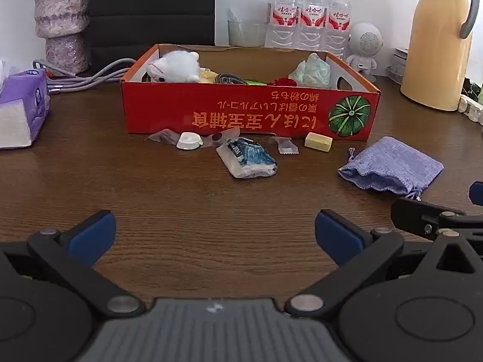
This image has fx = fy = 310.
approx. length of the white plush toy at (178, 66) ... 60 mm.
